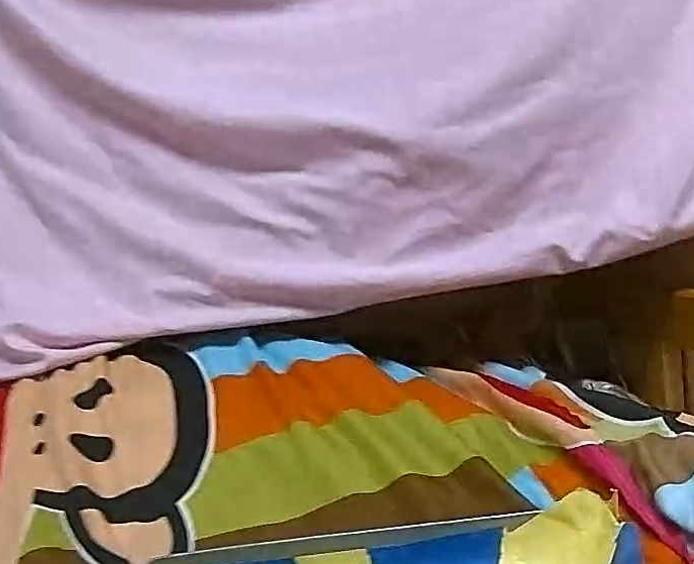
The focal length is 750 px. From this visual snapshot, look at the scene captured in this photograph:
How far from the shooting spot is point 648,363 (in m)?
0.75

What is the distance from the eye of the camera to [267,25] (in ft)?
2.55

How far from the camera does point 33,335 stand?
74.9 cm

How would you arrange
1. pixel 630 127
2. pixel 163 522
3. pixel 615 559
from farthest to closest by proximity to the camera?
1. pixel 630 127
2. pixel 163 522
3. pixel 615 559

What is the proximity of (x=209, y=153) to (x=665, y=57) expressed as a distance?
0.46 metres

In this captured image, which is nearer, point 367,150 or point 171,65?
point 367,150

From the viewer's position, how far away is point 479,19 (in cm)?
69.1

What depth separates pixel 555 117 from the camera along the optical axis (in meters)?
0.67

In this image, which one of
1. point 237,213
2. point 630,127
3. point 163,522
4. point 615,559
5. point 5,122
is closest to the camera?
point 615,559

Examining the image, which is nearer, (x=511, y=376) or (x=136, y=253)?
(x=511, y=376)

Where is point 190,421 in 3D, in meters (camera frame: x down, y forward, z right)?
(0.117, 0.654, -0.141)

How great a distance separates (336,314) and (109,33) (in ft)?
1.46

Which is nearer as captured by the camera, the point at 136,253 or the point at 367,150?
the point at 367,150

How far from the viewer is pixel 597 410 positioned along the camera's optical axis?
607 mm

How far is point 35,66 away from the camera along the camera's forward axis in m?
0.86

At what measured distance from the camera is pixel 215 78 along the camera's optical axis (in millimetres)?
778

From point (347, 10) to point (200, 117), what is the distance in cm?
18.2

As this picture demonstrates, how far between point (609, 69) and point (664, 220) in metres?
0.16

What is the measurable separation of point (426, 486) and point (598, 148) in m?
0.35

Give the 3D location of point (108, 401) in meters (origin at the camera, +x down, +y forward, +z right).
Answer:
(0.101, 0.685, -0.228)

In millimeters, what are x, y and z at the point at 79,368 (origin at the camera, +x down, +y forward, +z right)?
(74, 726, -272)

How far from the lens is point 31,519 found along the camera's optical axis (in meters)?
0.57

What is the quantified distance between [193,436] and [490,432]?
10.09 inches
